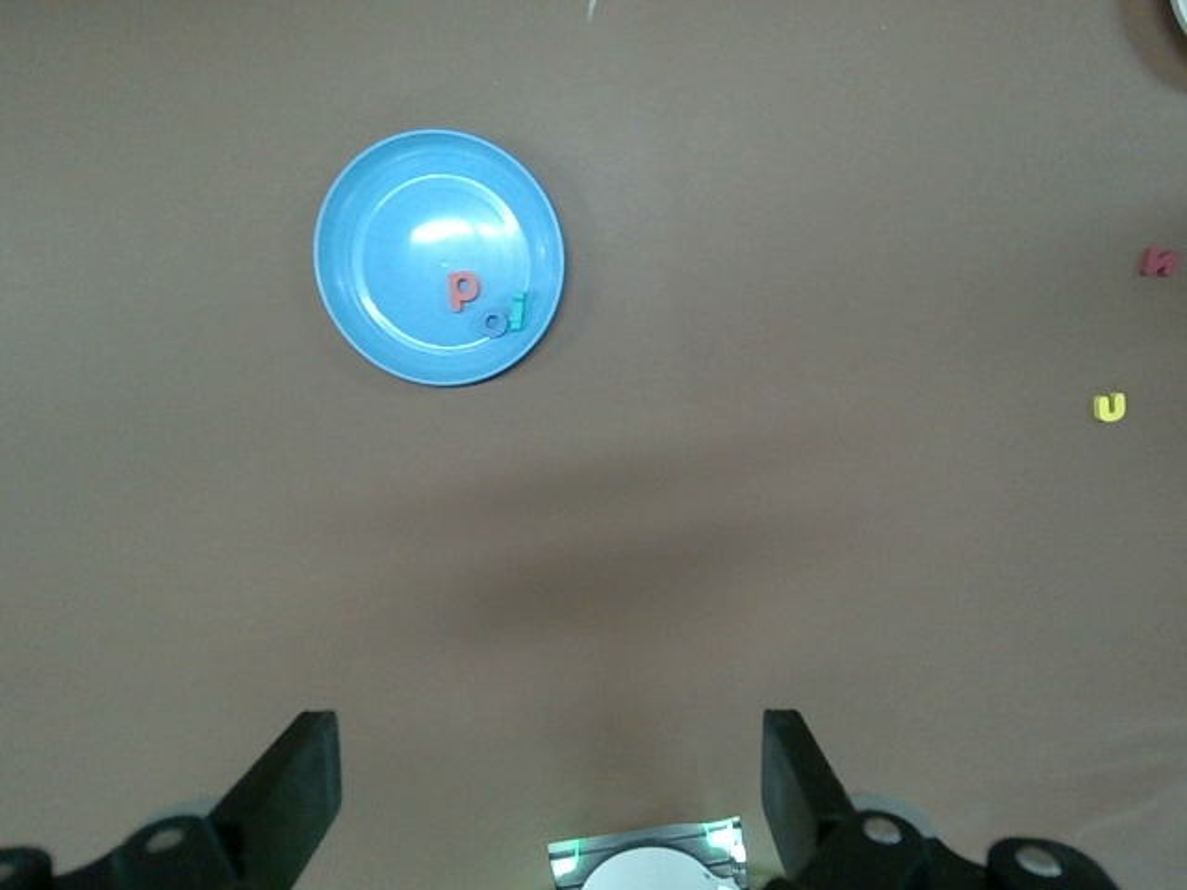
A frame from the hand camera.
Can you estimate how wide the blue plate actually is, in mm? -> 198 mm
